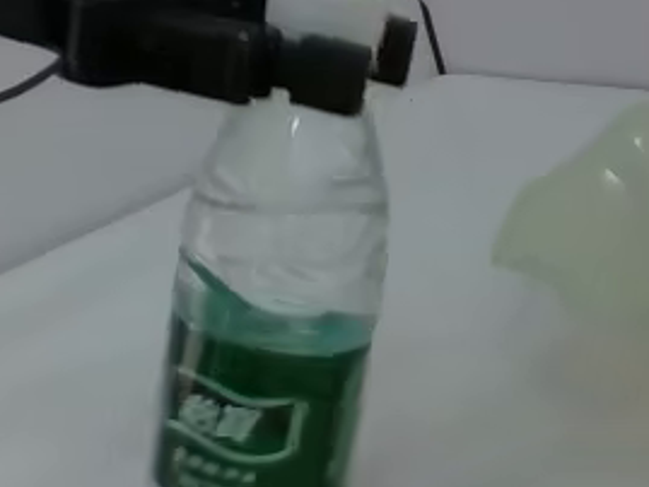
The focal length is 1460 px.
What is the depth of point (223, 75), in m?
0.365
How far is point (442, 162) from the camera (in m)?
0.798
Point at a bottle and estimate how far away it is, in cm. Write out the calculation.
Location: (281, 278)
Edge pixels: (172, 332), (365, 362)
Size in the image = sqrt((365 - 172)^2 + (362 - 332)^2) = 195 px
Physical size ≈ 5.5 cm
Distance from the camera = focal length * physical size / size in the image = 1460 * 5.5 / 195 = 41.2 cm
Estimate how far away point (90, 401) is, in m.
0.648
